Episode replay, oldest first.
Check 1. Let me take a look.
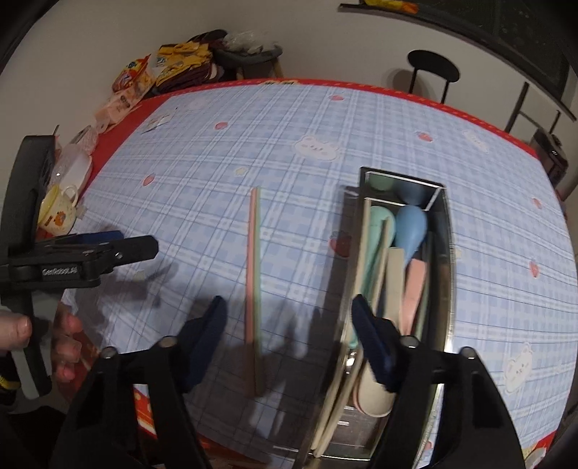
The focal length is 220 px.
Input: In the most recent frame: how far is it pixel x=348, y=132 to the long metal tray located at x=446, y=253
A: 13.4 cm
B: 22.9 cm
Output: B
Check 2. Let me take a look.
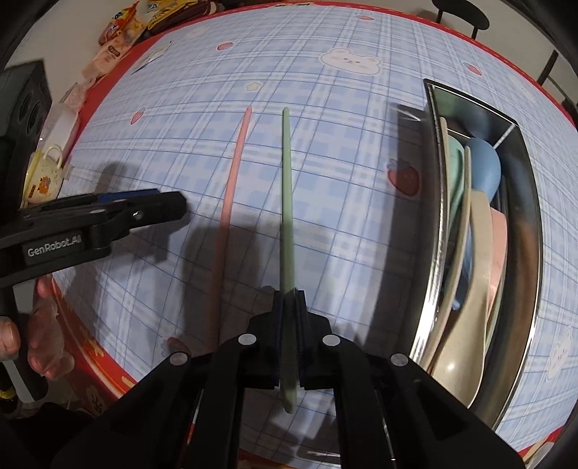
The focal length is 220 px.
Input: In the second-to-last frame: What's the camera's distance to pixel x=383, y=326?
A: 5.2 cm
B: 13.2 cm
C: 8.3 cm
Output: C
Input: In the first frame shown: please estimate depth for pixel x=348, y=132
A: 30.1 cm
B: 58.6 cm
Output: A
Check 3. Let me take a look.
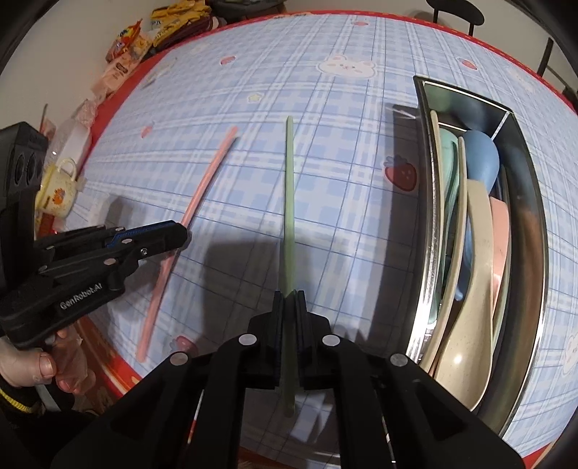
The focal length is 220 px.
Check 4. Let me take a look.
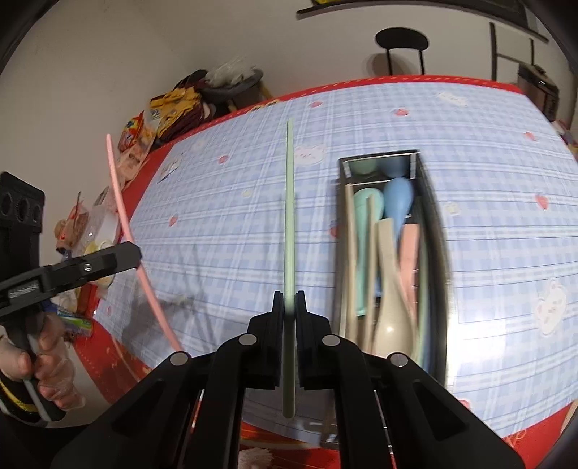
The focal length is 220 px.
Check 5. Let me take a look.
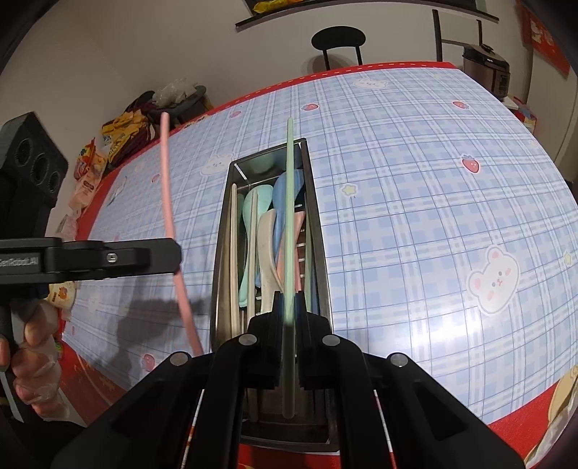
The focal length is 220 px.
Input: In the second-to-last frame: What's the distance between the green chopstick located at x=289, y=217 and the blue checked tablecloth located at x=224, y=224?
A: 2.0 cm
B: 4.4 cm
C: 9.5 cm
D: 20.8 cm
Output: D
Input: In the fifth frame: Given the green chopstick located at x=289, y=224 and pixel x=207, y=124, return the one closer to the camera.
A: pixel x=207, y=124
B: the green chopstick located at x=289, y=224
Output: B
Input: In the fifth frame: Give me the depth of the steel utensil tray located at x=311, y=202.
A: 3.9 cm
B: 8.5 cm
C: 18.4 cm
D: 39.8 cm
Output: C
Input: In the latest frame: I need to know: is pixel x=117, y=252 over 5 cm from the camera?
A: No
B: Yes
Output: B
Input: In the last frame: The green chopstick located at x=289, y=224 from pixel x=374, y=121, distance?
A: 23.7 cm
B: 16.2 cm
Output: A
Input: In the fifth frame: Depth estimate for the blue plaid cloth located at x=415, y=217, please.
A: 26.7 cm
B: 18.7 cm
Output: B
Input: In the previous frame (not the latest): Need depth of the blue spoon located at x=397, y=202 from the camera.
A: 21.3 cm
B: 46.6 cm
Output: A
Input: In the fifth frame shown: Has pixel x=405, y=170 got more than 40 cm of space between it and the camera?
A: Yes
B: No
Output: B
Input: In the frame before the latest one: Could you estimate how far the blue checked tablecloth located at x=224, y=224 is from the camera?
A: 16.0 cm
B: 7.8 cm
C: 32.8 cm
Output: C
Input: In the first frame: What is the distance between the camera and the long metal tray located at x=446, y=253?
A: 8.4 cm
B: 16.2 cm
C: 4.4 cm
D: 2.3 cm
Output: B
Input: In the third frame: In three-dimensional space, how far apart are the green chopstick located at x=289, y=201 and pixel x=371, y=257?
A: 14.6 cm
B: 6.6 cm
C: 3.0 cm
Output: B
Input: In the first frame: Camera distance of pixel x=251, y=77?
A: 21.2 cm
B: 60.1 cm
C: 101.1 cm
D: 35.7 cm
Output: C
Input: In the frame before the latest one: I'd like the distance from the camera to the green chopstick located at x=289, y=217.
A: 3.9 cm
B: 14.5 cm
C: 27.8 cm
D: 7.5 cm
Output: B
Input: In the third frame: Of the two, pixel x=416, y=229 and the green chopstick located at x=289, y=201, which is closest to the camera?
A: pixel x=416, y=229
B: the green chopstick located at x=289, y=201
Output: A
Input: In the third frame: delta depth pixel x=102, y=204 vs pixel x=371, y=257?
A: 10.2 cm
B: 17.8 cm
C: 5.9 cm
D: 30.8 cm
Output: A
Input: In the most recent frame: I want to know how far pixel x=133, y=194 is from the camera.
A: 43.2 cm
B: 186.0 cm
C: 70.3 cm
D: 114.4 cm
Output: A
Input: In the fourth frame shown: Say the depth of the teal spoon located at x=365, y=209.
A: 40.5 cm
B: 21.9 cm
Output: B
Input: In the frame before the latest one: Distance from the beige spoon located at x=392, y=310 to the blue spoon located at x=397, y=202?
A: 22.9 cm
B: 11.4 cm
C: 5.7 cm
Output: B
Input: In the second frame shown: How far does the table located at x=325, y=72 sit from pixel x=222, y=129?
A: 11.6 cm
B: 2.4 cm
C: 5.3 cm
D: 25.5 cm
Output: A
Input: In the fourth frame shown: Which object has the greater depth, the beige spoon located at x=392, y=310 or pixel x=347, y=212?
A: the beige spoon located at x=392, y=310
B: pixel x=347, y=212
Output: B
